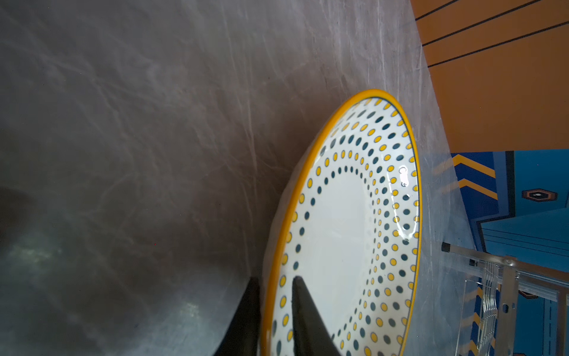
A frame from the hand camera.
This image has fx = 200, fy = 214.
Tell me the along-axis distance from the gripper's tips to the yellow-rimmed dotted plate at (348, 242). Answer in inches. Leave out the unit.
2.4

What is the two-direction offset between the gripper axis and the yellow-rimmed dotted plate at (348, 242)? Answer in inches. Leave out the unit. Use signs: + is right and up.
(2.3, -1.4)

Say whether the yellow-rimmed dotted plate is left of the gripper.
no

